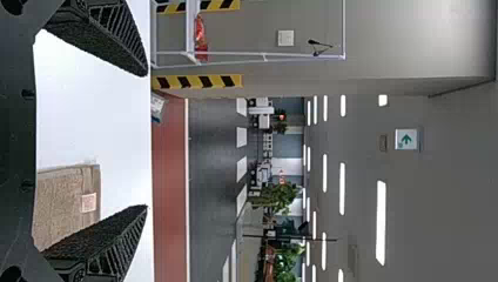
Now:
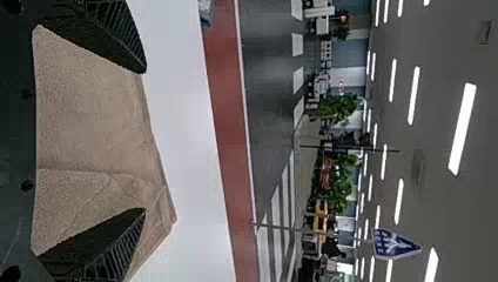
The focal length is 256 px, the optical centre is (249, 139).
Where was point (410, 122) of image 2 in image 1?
[342, 212]
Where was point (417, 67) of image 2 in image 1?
[342, 163]
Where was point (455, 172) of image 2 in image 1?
[381, 262]
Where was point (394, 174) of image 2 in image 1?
[333, 264]
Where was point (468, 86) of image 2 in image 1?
[379, 183]
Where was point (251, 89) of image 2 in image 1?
[195, 179]
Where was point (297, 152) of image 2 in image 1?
[240, 241]
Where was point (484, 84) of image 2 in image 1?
[392, 182]
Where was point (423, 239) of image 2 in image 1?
out of view
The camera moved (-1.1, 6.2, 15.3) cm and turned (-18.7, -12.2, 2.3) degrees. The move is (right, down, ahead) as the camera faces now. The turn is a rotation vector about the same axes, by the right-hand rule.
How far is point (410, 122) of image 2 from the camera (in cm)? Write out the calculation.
In image 1: (342, 212)
Lens distortion: small
Corrected for the turn = (342, 212) rotated by (18.7, 12.2, -2.3) degrees = (407, 124)
Parallax in x = 407 - 410 = -3 px, too small to triangulate
Depth ≈ 572.5 cm
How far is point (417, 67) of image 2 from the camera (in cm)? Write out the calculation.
In image 1: (342, 163)
Lens distortion: small
Corrected for the turn = (342, 163) rotated by (18.7, 12.2, -2.3) degrees = (413, 70)
Parallax in x = 413 - 417 = -4 px, too small to triangulate
Depth ≈ 537.7 cm
